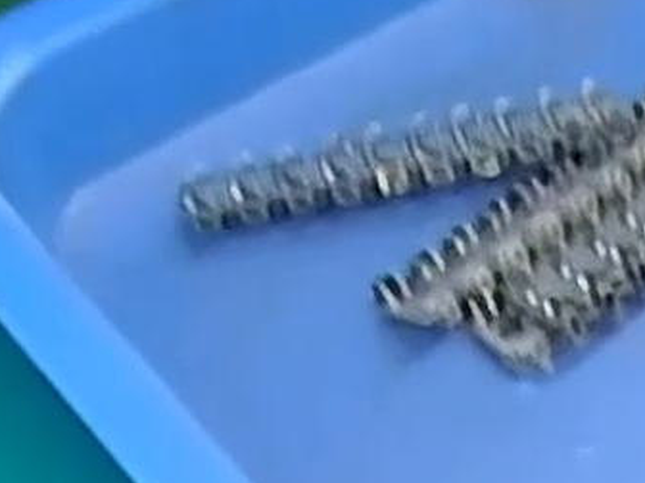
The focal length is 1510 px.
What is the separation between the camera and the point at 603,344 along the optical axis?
0.332m

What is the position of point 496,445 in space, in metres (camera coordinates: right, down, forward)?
(0.037, 0.044, 0.320)

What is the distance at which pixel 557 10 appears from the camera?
418 millimetres

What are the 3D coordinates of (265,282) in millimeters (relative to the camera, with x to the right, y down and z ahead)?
(-13, 10, 349)

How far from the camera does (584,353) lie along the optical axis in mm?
331

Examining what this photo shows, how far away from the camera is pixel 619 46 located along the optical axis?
40.2 cm

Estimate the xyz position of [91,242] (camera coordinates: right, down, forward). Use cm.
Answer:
(-5.3, 0.0, 35.9)

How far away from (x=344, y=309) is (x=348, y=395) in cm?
2.3

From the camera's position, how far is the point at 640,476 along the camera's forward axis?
1.033 feet

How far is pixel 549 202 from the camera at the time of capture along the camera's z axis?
1.148 feet

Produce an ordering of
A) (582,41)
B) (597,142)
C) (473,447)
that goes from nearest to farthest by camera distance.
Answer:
(473,447) < (597,142) < (582,41)

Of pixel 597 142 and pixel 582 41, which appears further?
pixel 582 41

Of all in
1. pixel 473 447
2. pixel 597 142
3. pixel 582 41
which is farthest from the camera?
pixel 582 41

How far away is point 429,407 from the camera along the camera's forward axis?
32.7cm

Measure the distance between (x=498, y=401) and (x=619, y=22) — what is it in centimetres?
13.7

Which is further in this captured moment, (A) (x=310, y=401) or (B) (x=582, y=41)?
(B) (x=582, y=41)

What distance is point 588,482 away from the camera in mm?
314

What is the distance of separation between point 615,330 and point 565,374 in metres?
0.016

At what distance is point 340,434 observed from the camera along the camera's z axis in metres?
0.322

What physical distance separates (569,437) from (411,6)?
14.4cm

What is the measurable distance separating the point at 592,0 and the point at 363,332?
0.450ft

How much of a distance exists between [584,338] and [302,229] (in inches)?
2.83
